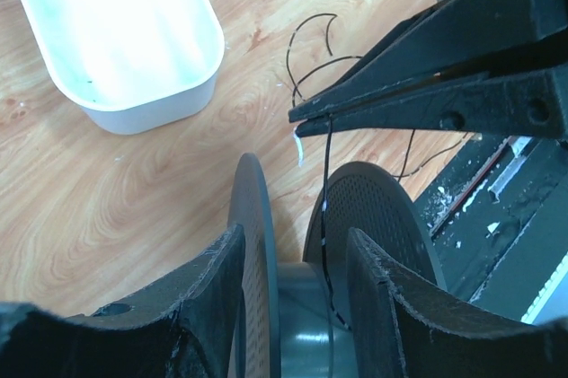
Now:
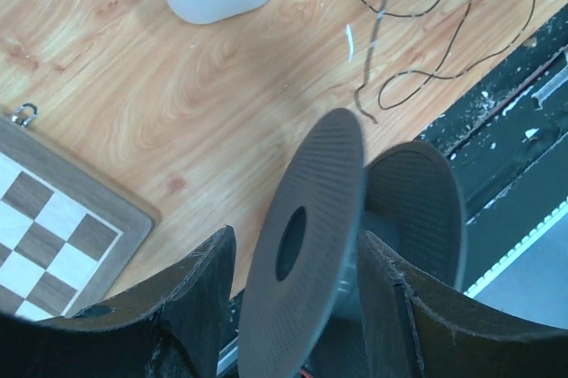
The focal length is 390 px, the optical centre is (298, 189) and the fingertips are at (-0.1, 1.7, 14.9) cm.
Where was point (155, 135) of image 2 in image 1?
[69, 267]
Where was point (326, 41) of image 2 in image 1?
[273, 146]
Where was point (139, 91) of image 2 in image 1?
[49, 214]
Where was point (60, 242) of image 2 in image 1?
out of view
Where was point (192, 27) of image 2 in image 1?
[118, 138]
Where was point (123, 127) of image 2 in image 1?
[26, 262]
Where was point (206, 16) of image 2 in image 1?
[133, 127]
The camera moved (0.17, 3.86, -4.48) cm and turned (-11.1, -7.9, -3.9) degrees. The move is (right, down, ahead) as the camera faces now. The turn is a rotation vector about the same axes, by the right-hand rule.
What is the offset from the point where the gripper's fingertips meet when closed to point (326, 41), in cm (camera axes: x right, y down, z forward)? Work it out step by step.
In image 1: (273, 146)
Lens distortion: small
Without the rotation = (273, 146) rotated by (11.1, 7.9, 3.9) degrees = (333, 67)
Shift in y = 67 - 41 = 26 px
Pixels from centre = 67 - 189 = -122 px
Depth = (focal length * move down - pixels from centre * move ahead) / shift = (390 * 3.86 - (-122) * (-4.48)) / 26 = (1505.4 - 546.56) / 26 = 958.84 / 26 = 36.9 cm
Right of the camera = (x - centre x) * depth / focal length = (326 - 298) * 36.9 / 390 = 2.6 cm
Down from the camera = (y - centre y) * depth / focal length = (41 - 189) * 36.9 / 390 = -14.0 cm
From the fingertips = (right, down, depth) - fingertips = (2.6, -14.0, 36.9) - (-0.1, 1.7, 14.9) = (2.7, -15.7, 22.0) cm
Between the fingers? no
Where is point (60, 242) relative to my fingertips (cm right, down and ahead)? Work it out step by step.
In image 1: out of view, so can't triangulate
Depth ≈ 32.3 cm
Right of the camera ≈ -19.9 cm
Down from the camera ≈ 4.5 cm
From the fingertips = (right, down, depth) - fingertips = (-19.9, 4.5, 32.3) - (-0.1, 1.7, 14.9) = (-19.8, 2.8, 17.4) cm
Between the fingers? no
